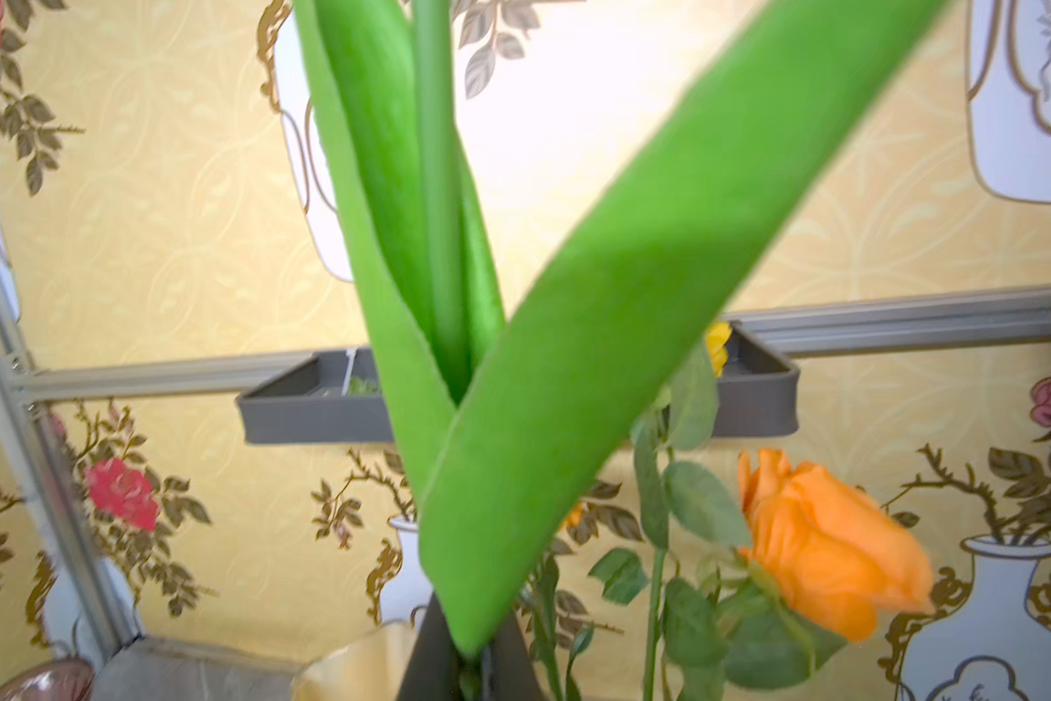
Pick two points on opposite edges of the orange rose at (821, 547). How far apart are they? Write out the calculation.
Actual size ~ 5.0 cm
Edge pixels: (780, 592), (869, 496)
Apparent size = sqrt((869 - 780)**2 + (592 - 496)**2) = 131 px
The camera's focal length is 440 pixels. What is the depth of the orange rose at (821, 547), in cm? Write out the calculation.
Distance from the camera = focal length * actual size / apparent size = 440 * 5.0 / 131 = 16.8 cm
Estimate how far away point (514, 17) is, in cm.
38.0
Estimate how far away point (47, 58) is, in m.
0.489
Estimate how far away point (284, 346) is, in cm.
51.6
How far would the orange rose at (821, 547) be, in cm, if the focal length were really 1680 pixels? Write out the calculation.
Distance from the camera = focal length * actual size / apparent size = 1680 * 5.0 / 131 = 64.1 cm
